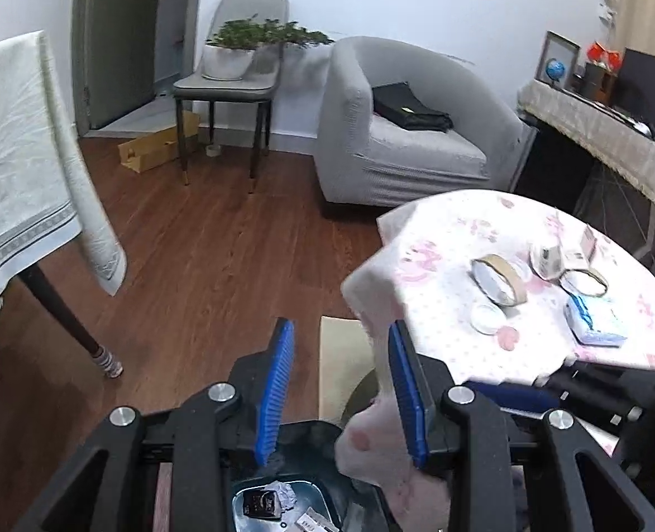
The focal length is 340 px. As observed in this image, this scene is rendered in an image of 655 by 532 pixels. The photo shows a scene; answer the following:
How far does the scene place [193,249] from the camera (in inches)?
42.11

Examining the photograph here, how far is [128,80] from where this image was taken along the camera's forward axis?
1.94 m

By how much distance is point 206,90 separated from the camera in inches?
43.36

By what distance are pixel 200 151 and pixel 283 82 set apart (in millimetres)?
557

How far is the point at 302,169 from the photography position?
1.60 metres

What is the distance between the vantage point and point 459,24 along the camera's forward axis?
1266mm

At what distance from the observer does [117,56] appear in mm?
1697

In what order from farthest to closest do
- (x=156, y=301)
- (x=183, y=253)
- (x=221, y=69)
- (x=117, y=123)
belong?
(x=117, y=123) > (x=221, y=69) > (x=183, y=253) > (x=156, y=301)

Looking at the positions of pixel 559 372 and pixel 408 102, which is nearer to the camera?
pixel 559 372

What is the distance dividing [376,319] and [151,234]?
1011 millimetres

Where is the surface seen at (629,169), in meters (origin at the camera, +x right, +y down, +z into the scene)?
(1.048, -0.311, 0.808)

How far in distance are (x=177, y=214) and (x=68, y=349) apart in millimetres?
662

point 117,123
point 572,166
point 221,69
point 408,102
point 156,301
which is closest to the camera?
point 156,301

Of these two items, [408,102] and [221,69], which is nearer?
[221,69]

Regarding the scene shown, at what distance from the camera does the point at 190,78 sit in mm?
1186

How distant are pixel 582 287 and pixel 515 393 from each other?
0.26 metres

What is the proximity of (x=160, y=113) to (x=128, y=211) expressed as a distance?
1.30 meters

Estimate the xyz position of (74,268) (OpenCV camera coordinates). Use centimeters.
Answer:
(-82.6, 2.6, 89.7)

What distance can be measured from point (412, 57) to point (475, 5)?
1.526 ft

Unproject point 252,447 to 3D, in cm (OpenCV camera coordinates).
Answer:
(-1.8, 4.2, 7.0)

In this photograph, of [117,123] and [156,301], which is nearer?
[156,301]

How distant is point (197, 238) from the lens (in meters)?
1.11

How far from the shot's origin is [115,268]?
19.47 inches
